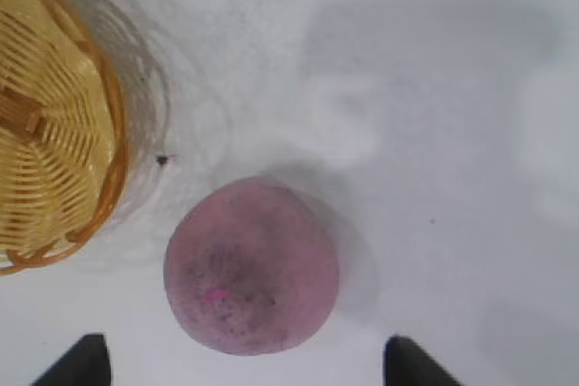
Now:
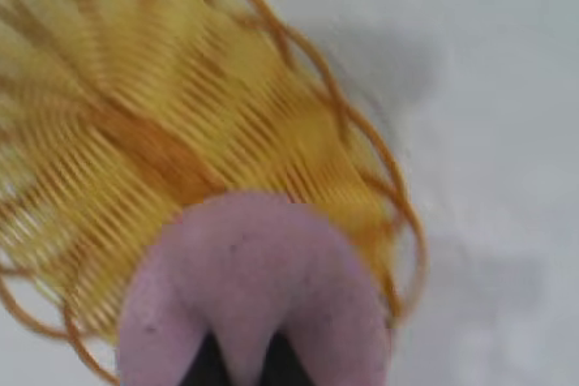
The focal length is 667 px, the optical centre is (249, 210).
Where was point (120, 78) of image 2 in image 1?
out of view
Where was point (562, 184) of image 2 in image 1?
[285, 29]
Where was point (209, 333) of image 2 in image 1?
moved
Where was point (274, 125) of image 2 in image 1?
[20, 26]
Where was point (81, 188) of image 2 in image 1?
out of view
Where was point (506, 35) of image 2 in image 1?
out of view
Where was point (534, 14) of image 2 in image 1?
out of view
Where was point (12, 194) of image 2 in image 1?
out of view
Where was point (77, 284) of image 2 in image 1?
out of view
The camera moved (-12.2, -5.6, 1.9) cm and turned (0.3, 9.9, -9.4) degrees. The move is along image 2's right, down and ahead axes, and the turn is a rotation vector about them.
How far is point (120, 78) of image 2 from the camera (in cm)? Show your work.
In image 1: out of view, so can't triangulate
Depth by eye ≈ 22.5 cm
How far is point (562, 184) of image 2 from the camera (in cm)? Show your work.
In image 1: (285, 29)
Lens distortion: small
Without the rotation = (285, 29) rotated by (-0.3, -9.9, 9.4) degrees = (199, 31)
Disparity in x = 199 − 562 = -363 px
Pixels from centre = 199 − 249 = -50 px
Depth = (focal length × move right − pixels from centre × move ahead) / disparity = (667 × (-12.2) − (-50) × 1.9) / (-363) = (-8137.4 − (-95)) / (-363) = -8042.4 / (-363) = 22.2 cm
